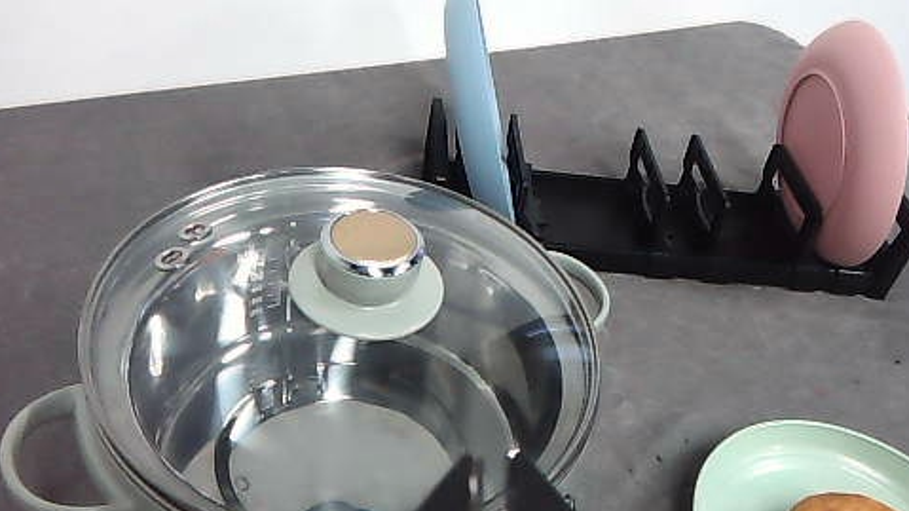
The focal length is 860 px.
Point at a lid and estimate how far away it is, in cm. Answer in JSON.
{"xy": [407, 367], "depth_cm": 53.1}
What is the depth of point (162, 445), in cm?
43.3
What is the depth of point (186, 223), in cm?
43.7
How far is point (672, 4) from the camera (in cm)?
112.4
